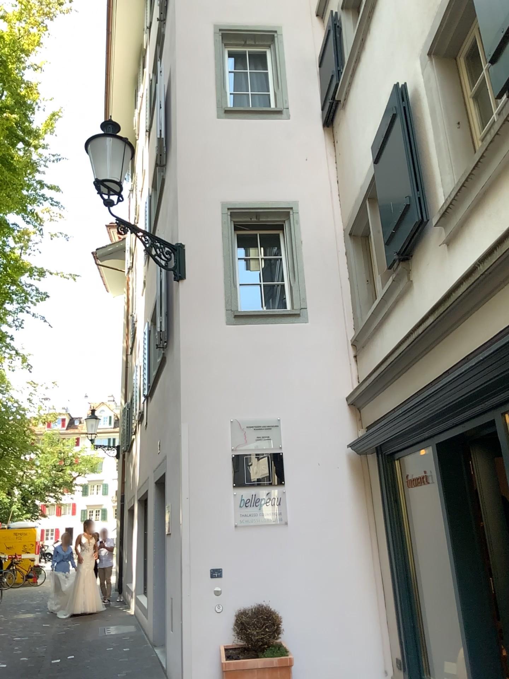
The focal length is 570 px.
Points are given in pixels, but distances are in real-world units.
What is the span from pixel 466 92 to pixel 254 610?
4.10 metres

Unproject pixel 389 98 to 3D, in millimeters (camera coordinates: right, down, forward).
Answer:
(995, -1775, 4195)

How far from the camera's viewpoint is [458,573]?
3.86 metres

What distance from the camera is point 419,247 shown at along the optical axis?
4020mm

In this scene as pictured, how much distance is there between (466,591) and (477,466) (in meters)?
0.82

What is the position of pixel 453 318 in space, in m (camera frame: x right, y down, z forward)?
(1.20, -0.12, 3.44)

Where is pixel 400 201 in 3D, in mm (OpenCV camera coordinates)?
(1065, -1001, 4164)

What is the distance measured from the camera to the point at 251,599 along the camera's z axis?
4.93 m

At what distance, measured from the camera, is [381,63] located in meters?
4.71

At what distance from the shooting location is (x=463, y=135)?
351 cm

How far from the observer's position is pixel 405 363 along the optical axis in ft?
13.7

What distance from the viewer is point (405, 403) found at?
12.5 feet

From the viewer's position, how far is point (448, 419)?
357 centimetres

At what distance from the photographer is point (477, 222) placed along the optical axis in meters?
3.05
